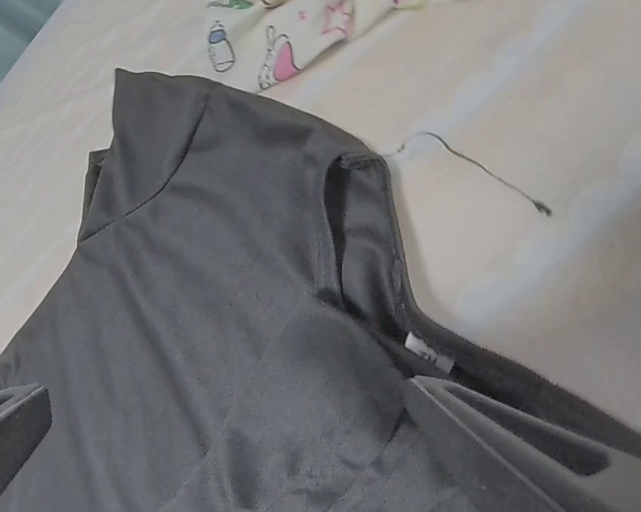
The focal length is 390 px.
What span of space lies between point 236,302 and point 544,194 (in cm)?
15.2

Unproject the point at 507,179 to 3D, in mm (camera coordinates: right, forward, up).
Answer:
(81, 165, 30)

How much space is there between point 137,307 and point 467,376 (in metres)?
0.200

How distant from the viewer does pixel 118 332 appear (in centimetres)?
24.4

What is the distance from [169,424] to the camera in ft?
0.664

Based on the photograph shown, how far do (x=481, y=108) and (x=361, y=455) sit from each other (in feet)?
0.525

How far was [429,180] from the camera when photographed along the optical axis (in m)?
0.181

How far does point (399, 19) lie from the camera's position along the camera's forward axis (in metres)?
0.213

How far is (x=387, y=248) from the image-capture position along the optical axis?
175 mm

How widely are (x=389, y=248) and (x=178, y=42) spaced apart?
0.309 meters

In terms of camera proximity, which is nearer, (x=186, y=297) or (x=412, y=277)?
(x=412, y=277)

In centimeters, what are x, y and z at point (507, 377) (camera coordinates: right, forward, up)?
(6.7, 13.8, -4.4)

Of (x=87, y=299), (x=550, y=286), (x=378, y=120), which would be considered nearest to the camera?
(x=550, y=286)

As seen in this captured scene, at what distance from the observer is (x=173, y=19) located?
0.359m

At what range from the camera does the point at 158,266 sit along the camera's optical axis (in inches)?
9.49

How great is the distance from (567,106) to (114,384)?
11.63 inches

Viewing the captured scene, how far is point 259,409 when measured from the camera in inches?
7.17

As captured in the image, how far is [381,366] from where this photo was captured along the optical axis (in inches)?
6.36

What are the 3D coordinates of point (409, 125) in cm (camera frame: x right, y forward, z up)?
(4.7, 19.3, 6.4)

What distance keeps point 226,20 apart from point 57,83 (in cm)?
49.5

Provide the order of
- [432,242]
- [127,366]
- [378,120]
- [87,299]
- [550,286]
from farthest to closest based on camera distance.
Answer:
[87,299], [127,366], [378,120], [432,242], [550,286]

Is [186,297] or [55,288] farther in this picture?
[55,288]

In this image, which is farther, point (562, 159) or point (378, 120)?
point (378, 120)
